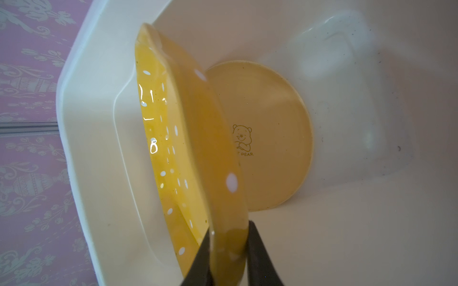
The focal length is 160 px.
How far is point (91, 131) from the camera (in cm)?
19.1
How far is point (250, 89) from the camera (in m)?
0.212
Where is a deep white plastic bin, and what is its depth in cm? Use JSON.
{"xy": [366, 57], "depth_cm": 17.7}
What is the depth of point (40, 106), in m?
0.560
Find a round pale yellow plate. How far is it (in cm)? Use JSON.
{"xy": [266, 113], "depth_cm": 21.6}
